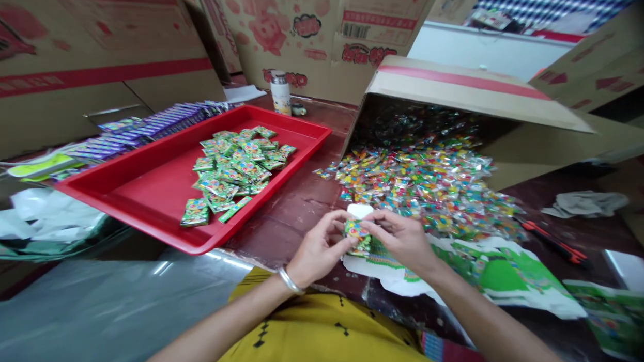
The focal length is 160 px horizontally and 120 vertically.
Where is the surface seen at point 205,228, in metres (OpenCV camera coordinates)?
(-0.262, 0.141, 0.377)

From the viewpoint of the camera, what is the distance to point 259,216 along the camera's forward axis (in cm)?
40.1

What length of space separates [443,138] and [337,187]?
0.390 m

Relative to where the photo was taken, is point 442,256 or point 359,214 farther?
point 442,256

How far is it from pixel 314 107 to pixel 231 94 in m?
0.417

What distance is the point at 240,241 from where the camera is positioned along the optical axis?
364mm

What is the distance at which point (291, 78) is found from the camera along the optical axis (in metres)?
0.800

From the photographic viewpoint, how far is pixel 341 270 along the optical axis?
1.113ft

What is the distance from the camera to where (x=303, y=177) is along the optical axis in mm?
500

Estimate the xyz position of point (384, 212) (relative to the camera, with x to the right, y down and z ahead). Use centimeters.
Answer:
(10.1, 6.7, 25.9)

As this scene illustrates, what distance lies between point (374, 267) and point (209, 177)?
0.443 meters

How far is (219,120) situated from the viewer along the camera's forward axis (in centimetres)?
58.0

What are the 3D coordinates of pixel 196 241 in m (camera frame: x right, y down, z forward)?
(-0.260, 0.165, 0.348)

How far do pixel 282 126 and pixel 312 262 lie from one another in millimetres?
576

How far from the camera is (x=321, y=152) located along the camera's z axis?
59.3cm

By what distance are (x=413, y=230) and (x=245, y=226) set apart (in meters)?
0.350

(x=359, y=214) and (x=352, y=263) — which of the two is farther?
(x=352, y=263)

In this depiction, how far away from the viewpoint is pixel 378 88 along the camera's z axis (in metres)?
0.279

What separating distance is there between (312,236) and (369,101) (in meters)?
0.654

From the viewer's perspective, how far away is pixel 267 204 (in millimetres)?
423
